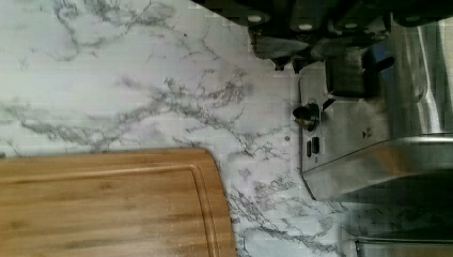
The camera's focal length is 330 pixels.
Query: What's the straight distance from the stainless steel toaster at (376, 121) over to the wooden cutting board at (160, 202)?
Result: 8.1 in
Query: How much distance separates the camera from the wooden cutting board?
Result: 12.5 in
